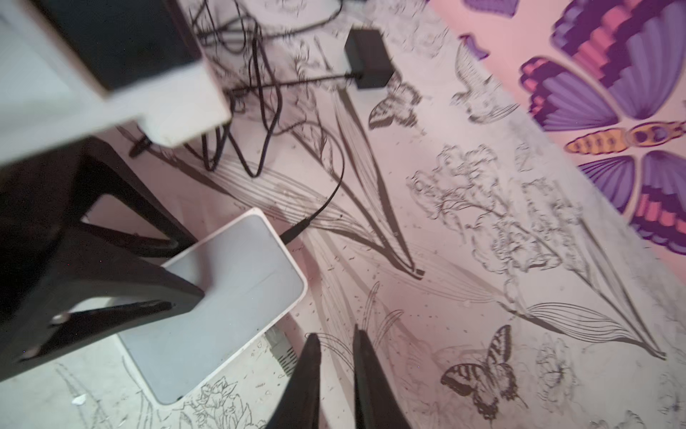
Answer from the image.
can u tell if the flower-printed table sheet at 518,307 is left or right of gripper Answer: right
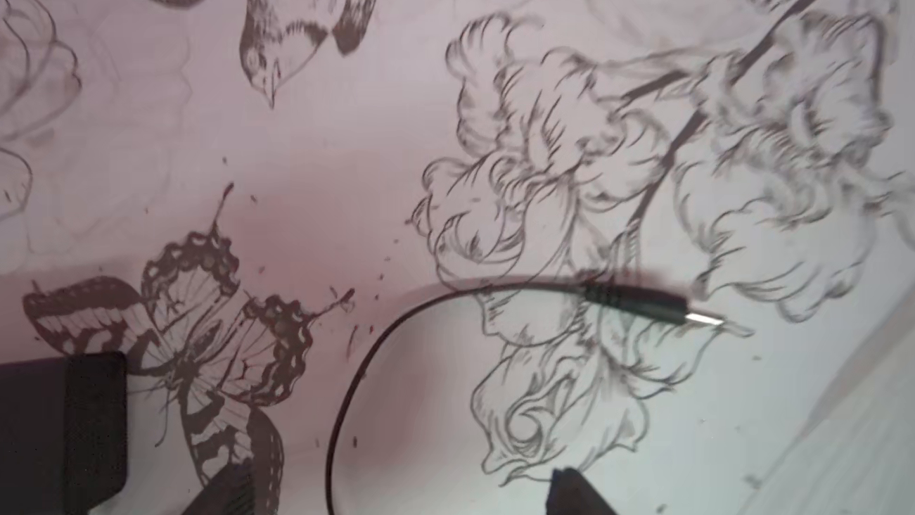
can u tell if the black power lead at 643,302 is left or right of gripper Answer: right
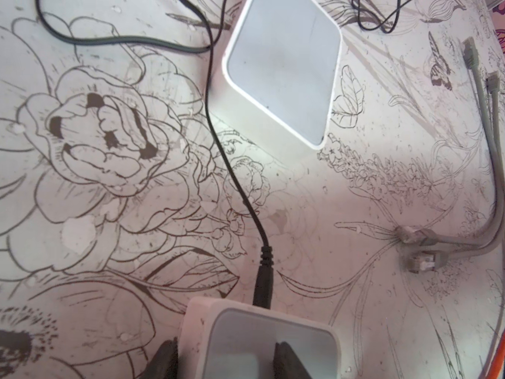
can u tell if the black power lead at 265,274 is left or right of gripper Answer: right
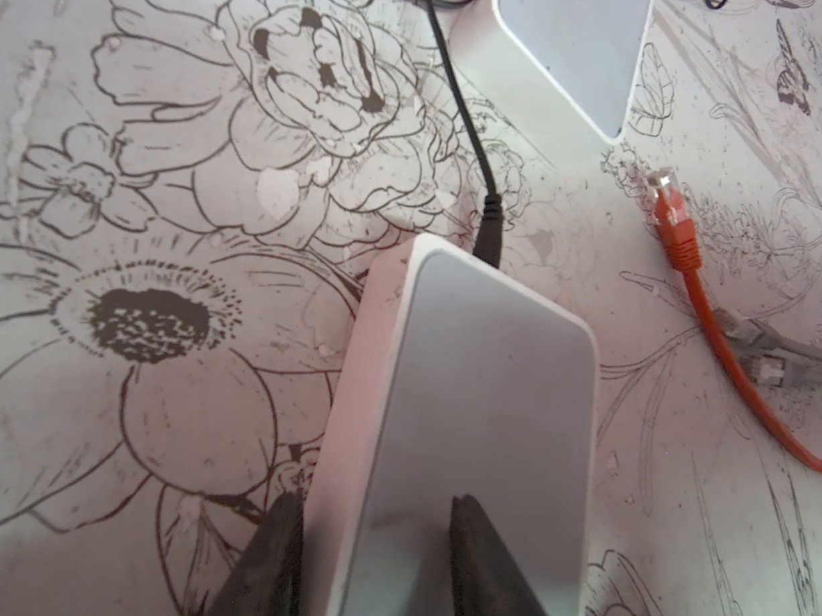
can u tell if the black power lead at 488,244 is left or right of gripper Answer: right
